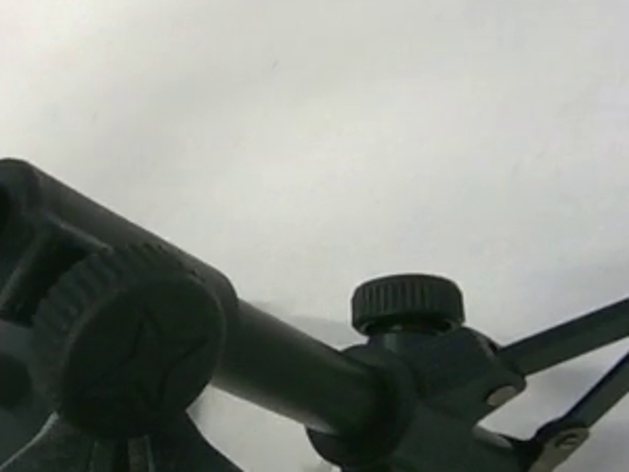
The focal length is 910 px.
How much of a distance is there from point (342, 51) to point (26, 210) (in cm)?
21.7

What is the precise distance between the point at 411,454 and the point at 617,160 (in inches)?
4.47

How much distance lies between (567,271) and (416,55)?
0.091 metres

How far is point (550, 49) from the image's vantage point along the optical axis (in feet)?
0.876

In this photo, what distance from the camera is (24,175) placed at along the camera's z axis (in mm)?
113

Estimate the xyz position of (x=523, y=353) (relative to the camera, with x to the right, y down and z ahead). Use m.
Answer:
(0.039, 0.023, 0.183)

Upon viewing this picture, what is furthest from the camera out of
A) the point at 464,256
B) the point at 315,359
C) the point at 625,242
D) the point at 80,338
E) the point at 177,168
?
the point at 177,168

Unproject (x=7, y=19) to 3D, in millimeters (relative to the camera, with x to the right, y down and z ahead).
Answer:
(-166, -118, 478)

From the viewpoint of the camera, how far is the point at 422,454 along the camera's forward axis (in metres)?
0.164

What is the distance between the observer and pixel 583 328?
185mm

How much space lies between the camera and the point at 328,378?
0.149 m

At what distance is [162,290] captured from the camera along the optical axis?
0.353 ft

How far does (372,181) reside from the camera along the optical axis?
285 mm

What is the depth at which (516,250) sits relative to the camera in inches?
9.78

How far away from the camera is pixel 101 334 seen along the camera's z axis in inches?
4.08

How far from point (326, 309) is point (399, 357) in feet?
0.368

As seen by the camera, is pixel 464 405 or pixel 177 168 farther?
pixel 177 168

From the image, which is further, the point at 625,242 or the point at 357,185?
the point at 357,185

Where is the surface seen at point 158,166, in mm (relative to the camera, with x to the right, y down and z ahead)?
(-61, -27, 350)

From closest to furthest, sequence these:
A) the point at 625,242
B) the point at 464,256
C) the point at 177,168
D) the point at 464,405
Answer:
1. the point at 464,405
2. the point at 625,242
3. the point at 464,256
4. the point at 177,168

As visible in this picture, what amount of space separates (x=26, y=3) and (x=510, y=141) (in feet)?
1.010

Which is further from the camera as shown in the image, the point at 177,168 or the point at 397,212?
the point at 177,168

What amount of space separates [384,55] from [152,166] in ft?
0.337
